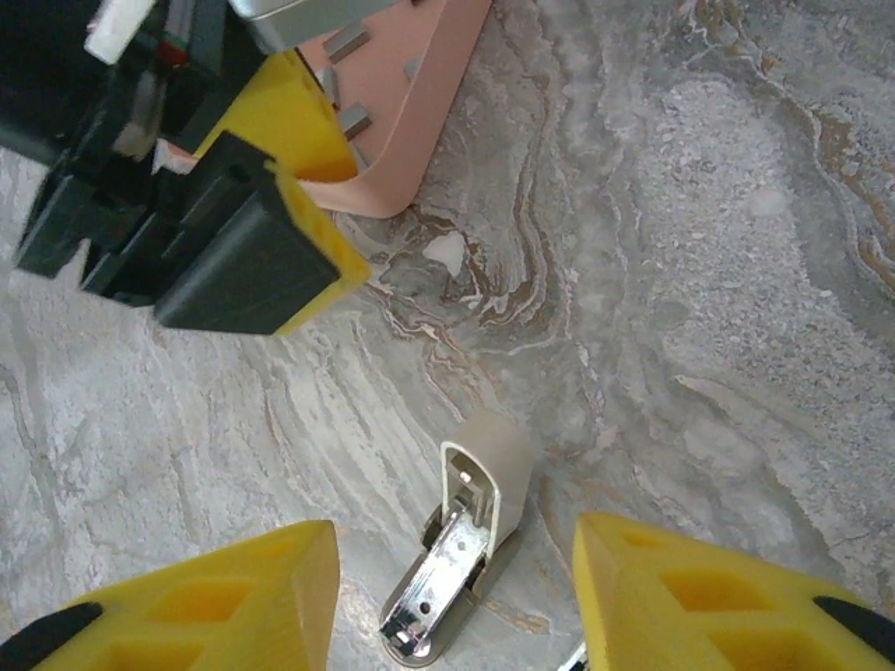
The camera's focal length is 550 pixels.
Input: how much sideways and how much vertical for the gripper to target the stapler at (450, 559)
Use metres. Leave out the unit. Use signs: + is right and down.
Output: [+0.00, +0.08]
Input: find the forward offset of the stapler at (450, 559) from the fingertips along the gripper's axis
Use metres. Leave out the unit.
Output: 0.07
